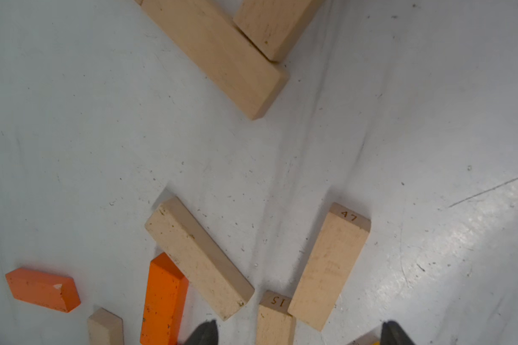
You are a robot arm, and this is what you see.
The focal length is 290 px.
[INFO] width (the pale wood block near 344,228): 2.4 cm.
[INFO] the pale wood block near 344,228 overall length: 7.6 cm.
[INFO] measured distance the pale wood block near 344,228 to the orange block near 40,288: 32.5 cm.
